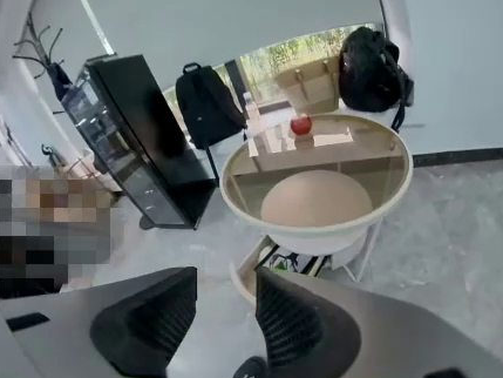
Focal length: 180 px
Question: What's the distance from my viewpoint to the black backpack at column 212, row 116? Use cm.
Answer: 104.8cm

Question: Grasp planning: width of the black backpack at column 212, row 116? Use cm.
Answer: 32.2cm

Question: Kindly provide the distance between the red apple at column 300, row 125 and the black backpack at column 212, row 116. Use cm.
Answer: 59.6cm

